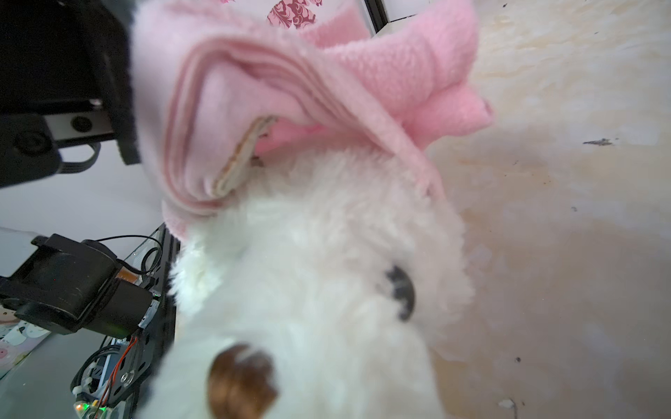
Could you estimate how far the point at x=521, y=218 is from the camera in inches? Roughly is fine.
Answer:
7 in.
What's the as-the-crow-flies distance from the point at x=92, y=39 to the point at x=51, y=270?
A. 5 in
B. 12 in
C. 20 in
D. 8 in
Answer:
B
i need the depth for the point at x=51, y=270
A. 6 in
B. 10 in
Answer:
B
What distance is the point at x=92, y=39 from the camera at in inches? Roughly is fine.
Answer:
3 in.
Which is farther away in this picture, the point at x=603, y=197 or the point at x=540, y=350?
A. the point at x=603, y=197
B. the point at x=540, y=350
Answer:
A
